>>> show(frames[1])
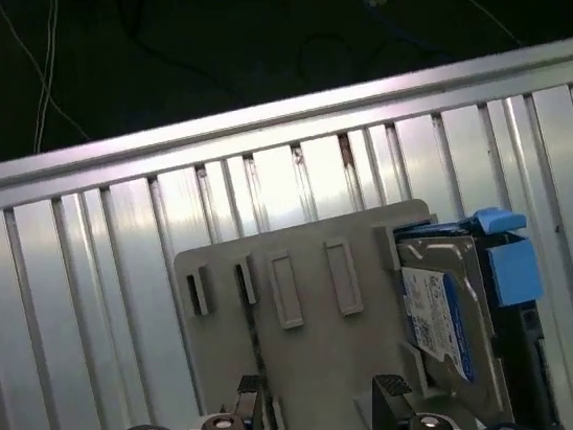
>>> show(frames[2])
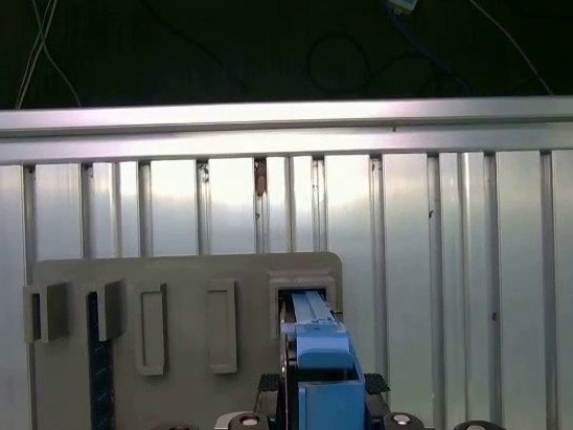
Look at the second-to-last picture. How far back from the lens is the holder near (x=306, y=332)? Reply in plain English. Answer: By my estimate, the holder near (x=306, y=332) is 32 cm from the camera.
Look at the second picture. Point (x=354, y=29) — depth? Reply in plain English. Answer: Point (x=354, y=29) appears at a camera distance of 114 cm.
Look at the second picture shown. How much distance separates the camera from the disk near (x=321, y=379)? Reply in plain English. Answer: From where the picture was taken, the disk near (x=321, y=379) is about 13 cm away.
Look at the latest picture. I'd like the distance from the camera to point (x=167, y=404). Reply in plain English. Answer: From where the picture was taken, point (x=167, y=404) is about 27 cm away.
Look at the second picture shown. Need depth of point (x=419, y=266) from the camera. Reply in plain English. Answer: In camera coordinates, point (x=419, y=266) has a depth of 28 cm.
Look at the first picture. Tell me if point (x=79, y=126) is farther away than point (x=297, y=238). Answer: yep
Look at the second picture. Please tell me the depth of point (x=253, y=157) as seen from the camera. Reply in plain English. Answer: From the lens, point (x=253, y=157) is about 29 cm away.
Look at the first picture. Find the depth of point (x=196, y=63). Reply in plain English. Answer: Point (x=196, y=63) sits 121 cm from the camera.
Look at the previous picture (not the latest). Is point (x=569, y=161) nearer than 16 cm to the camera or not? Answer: nope
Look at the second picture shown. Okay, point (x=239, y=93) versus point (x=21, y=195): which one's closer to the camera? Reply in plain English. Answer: Of point (x=21, y=195) and point (x=239, y=93), the one nearer the lens is point (x=21, y=195).
